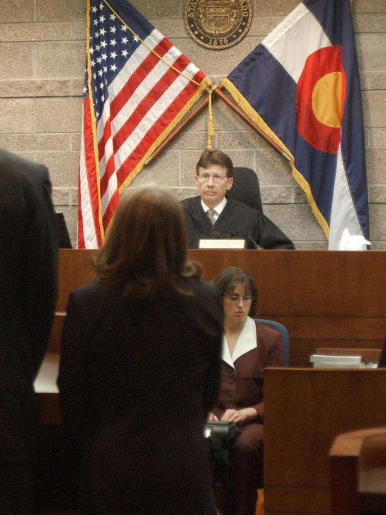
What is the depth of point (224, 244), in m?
8.65
